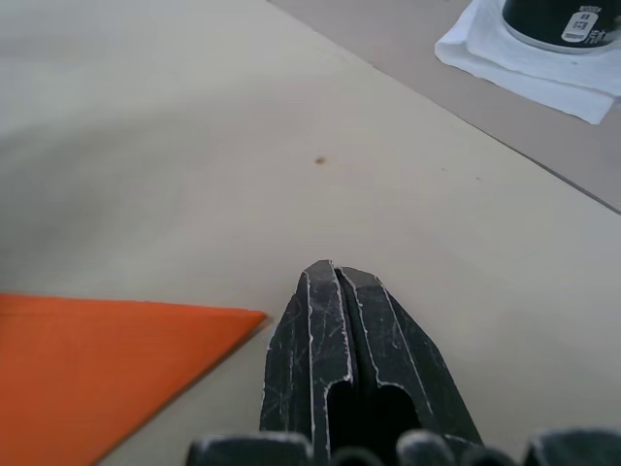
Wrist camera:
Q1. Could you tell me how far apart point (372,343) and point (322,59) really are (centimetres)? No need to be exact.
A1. around 15 cm

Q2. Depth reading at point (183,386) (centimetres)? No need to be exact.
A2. around 9 cm

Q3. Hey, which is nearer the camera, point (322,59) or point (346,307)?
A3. point (346,307)

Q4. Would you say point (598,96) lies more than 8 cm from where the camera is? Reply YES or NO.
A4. YES

